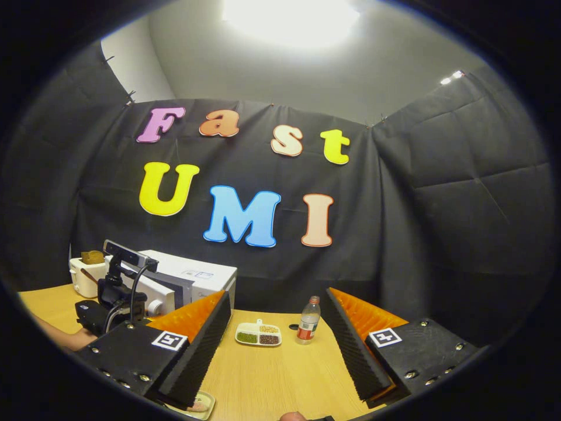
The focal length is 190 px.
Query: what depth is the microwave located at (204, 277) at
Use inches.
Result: 19.3
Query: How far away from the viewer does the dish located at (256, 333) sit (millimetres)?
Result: 501
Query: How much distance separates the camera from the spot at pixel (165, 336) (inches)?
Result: 2.3
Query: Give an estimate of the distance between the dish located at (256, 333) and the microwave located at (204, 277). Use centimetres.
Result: 28.9
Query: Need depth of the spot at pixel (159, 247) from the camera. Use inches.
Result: 30.3
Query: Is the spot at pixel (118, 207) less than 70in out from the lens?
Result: Yes
